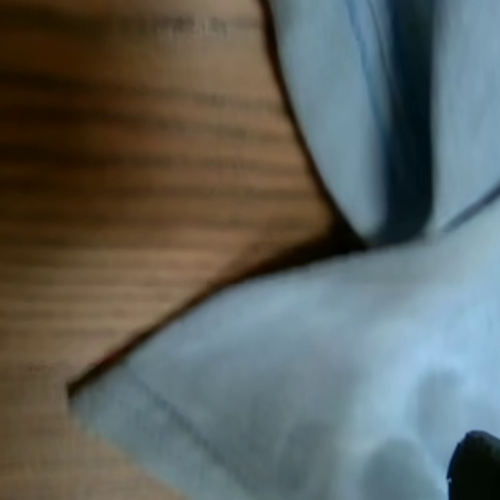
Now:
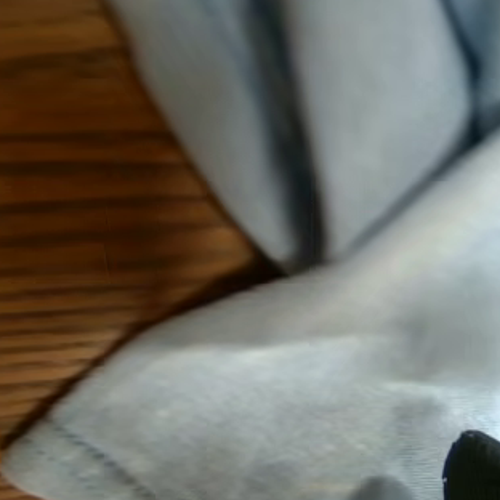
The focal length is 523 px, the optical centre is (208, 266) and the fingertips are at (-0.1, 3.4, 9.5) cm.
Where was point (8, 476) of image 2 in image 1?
[78, 418]
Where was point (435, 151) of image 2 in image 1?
out of view
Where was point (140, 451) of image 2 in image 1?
[201, 403]
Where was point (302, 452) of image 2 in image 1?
[336, 413]
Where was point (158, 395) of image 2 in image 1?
[227, 353]
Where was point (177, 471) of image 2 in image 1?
[231, 424]
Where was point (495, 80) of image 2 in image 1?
out of view
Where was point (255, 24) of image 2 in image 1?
[386, 18]
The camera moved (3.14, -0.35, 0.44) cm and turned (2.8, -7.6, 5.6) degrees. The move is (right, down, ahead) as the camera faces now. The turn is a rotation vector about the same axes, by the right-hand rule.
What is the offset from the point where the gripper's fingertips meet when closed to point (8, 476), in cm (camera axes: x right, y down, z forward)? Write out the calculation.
Match in image 1: (78, 418)
Lens distortion: small
Without the rotation = (78, 418) rotated by (-2.8, 7.6, -5.6) degrees = (165, 451)
Parallax in x = 165 - 8 = 157 px
Pixels from centre = 165 - 208 = -43 px
Depth = (focal length * move right - pixels from centre * move ahead) / parallax = (523 * 3.14 - (-43) * 0.44) / 157 = (1642.22 - (-18.92)) / 157 = 1661.14 / 157 = 10.6 cm
Right of the camera = (x - centre x) * depth / focal length = (8 - 208) * 10.6 / 523 = -4.1 cm
Down from the camera = (y - centre y) * depth / focal length = (476 - 266) * 10.6 / 523 = 4.3 cm
From the fingertips = (right, down, depth) - fingertips = (-4.1, 4.3, 10.6) - (-0.1, 3.4, 9.5) = (-4.0, 0.9, 1.1) cm
Between the fingers? maybe
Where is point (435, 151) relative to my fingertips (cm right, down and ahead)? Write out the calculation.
Match in image 1: out of view, so can't triangulate
Depth by eye: about 9.4 cm
Right of the camera = (x - centre x) * depth / focal length = (435 - 208) * 9.4 / 523 = 4.1 cm
Down from the camera = (y - centre y) * depth / focal length = (151 - 266) * 9.4 / 523 = -2.1 cm
From the fingertips = (right, down, depth) - fingertips = (4.1, -2.1, 9.4) - (-0.1, 3.4, 9.5) = (4.2, -5.5, -0.1) cm
Between the fingers? no
